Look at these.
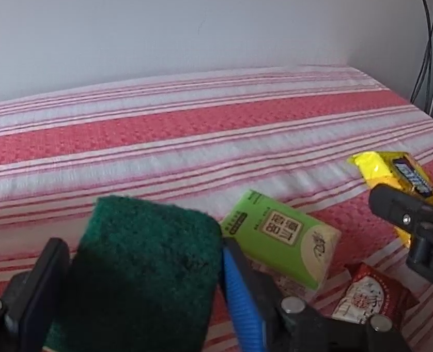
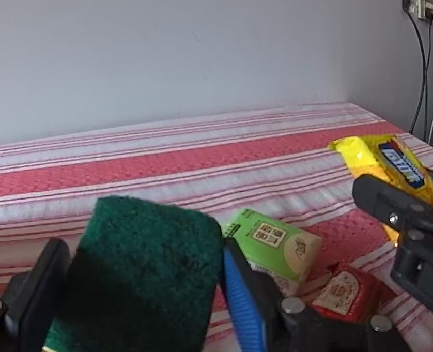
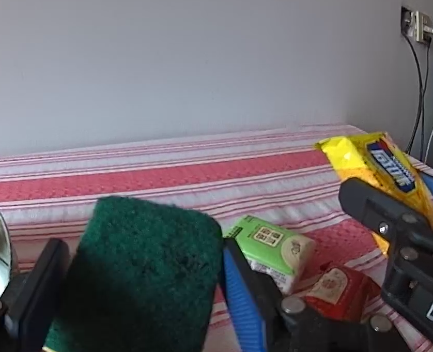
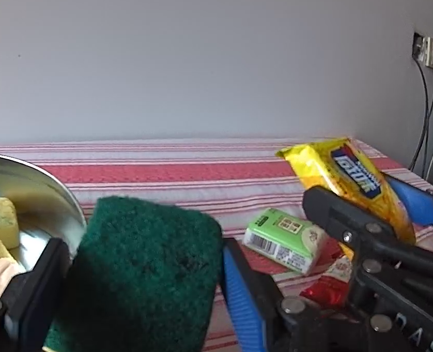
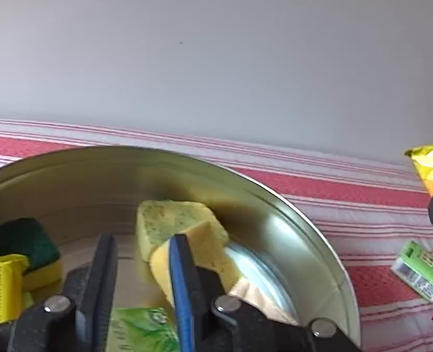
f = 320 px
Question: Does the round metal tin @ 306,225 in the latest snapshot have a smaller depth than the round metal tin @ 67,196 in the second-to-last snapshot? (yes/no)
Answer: no

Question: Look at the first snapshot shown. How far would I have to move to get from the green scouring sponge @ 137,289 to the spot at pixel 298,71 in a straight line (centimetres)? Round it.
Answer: 45 cm

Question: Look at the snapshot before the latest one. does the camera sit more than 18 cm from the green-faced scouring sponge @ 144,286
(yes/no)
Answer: no

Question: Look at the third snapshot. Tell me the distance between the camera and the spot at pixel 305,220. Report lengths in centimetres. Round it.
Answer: 31 cm

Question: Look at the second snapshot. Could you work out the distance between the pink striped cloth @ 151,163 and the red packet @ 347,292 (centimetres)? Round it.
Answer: 24 cm

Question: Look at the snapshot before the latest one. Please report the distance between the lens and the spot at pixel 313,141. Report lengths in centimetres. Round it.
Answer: 62 cm

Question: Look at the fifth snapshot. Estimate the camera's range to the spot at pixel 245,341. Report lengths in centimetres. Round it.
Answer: 7 cm

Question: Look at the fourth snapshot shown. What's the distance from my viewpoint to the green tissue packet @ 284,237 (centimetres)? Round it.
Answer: 26 cm

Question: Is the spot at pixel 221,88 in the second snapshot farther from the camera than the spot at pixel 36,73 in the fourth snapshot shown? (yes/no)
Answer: yes

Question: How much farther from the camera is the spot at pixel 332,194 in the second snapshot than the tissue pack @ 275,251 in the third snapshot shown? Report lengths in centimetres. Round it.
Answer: 9 cm

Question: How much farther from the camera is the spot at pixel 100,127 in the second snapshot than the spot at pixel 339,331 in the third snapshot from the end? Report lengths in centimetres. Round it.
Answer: 34 cm

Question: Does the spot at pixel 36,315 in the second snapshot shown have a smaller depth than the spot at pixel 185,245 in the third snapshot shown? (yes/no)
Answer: yes

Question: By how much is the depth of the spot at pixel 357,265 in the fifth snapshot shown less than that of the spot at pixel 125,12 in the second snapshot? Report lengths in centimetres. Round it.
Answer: 6 cm

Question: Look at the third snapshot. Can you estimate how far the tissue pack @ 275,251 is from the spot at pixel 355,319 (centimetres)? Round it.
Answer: 8 cm

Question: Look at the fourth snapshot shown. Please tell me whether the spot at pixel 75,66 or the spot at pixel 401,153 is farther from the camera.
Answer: the spot at pixel 401,153

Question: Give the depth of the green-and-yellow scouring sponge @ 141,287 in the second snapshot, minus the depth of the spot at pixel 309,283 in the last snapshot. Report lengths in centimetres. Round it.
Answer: -12 cm

